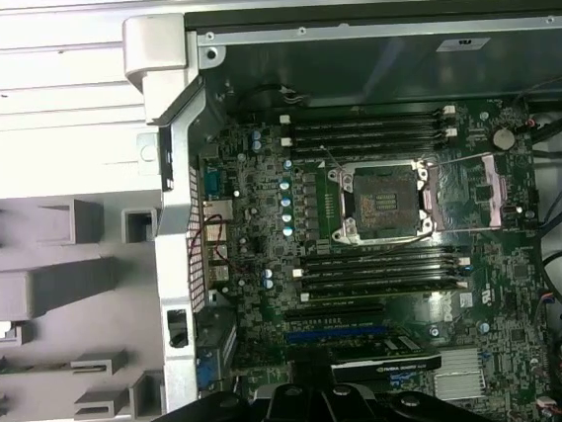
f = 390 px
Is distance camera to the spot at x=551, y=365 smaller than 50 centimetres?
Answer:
yes
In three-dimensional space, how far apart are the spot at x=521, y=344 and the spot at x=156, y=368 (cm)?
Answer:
33.9 centimetres
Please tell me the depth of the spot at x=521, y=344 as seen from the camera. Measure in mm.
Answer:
353 millimetres.
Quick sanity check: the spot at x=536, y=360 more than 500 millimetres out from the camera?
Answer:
no
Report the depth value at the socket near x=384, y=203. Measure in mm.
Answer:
356 millimetres from the camera.
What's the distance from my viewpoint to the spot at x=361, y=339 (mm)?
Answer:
The camera is 327 millimetres from the spot at x=361, y=339.
